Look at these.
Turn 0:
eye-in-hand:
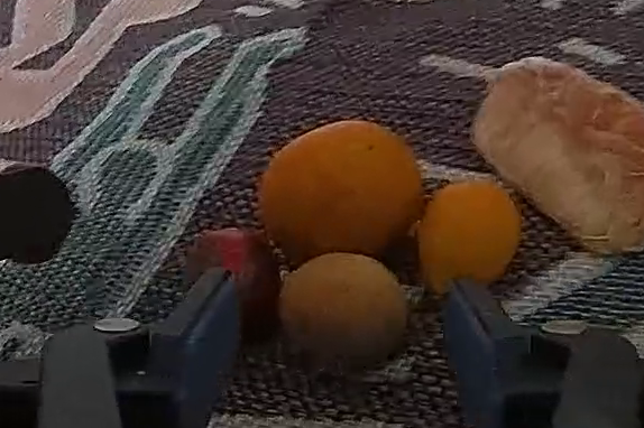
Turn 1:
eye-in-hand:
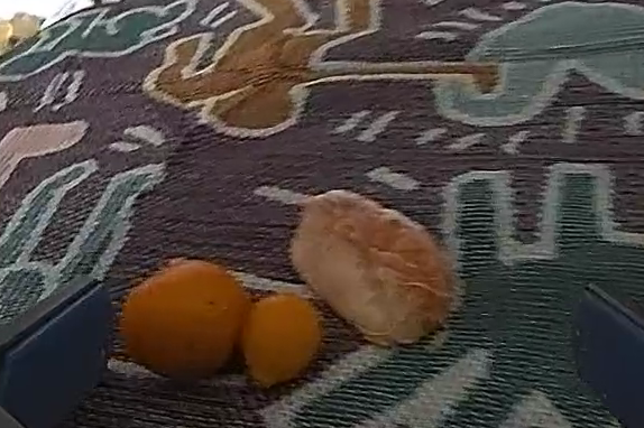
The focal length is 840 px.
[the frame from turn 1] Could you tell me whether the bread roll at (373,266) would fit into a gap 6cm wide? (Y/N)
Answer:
Y
